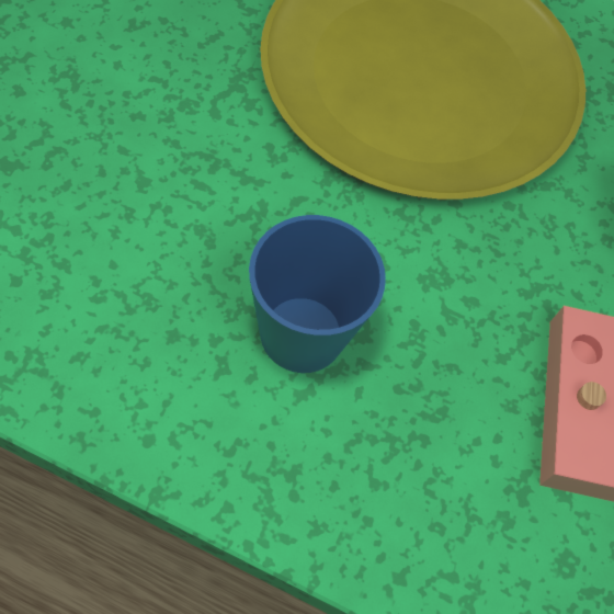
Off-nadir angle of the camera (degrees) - 28 deg
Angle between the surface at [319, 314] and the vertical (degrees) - 90 deg
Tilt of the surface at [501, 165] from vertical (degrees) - 72 deg
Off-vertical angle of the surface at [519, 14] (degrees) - 70 deg
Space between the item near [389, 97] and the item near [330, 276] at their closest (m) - 0.081m
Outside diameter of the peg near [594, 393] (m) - 0.014m
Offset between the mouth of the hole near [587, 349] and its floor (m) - 0.009m
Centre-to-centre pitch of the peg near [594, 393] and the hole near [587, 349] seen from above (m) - 0.031m
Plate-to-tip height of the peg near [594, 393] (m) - 0.007m
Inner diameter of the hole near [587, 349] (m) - 0.019m
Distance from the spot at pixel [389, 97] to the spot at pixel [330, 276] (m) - 0.173m
